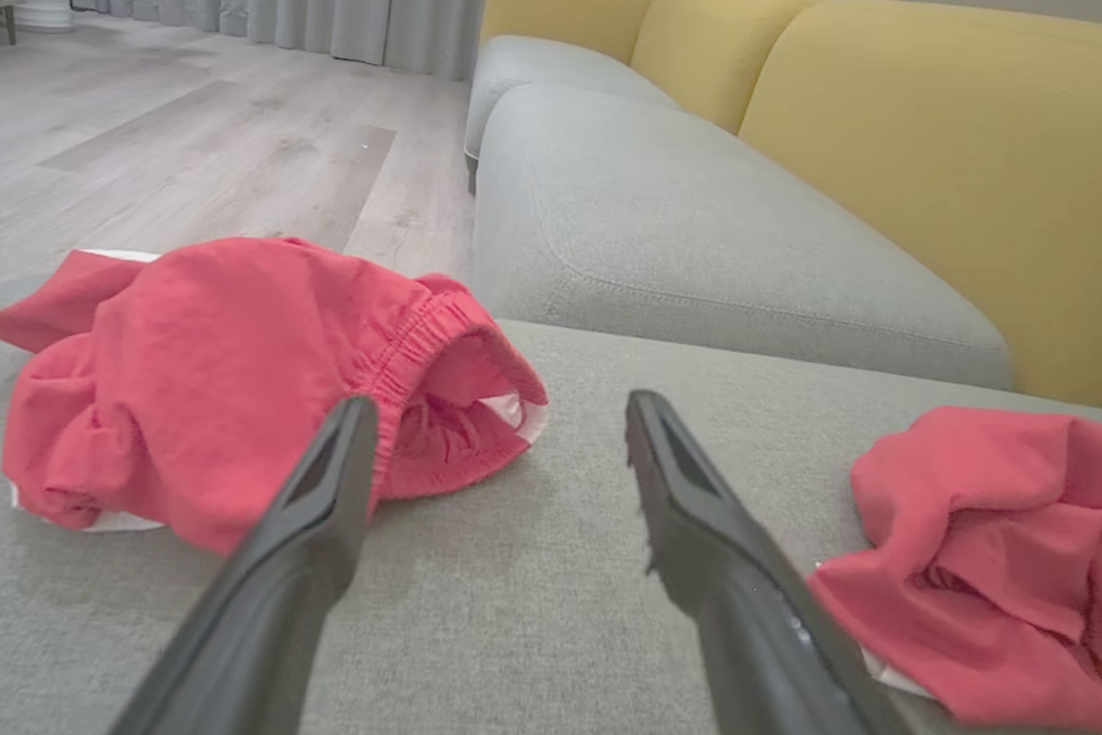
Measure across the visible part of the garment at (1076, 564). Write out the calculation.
Physical size ≈ 10.8 cm
Opposite edges: (1068, 728), (1084, 417)
Apparent size = √((1084 − 1068)² + (728 − 417)²) = 311 px
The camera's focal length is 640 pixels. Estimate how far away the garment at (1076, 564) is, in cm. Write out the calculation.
Depth = focal length × physical size / apparent size = 640 × 10.8 / 311 = 22.2 cm
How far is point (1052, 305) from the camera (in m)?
0.701
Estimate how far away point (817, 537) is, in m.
0.275
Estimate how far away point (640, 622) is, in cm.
22.3
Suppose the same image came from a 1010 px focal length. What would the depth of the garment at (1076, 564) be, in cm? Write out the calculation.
Depth = focal length × physical size / apparent size = 1010 × 10.8 / 311 = 35.1 cm
